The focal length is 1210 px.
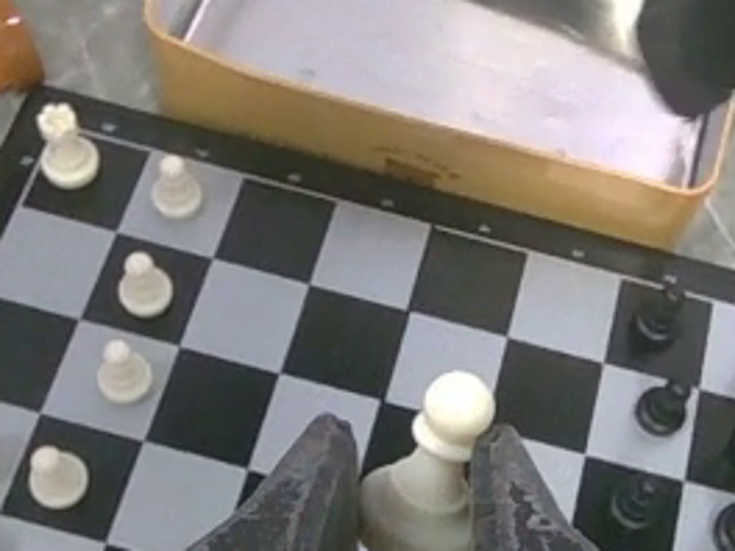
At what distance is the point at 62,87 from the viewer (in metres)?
0.43

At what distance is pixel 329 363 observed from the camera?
37.2 centimetres

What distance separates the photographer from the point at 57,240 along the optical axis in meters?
0.39

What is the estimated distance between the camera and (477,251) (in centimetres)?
39.2

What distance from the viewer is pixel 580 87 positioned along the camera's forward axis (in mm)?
440

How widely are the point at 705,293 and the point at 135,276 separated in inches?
7.17

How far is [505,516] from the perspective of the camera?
4.38 inches

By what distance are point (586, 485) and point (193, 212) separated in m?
0.15

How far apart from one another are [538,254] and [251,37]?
134mm

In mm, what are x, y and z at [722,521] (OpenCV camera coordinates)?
(107, 74, 350)

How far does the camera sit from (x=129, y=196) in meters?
0.40

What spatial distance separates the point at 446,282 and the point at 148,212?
98 millimetres

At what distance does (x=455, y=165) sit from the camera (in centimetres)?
38.9

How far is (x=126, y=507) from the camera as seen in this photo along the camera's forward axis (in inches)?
13.74

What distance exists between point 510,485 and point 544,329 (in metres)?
0.26

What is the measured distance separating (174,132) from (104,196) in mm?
32

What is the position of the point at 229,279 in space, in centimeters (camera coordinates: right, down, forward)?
(-4.2, 0.2, 38.4)

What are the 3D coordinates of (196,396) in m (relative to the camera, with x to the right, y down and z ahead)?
(-0.050, 0.036, 0.365)
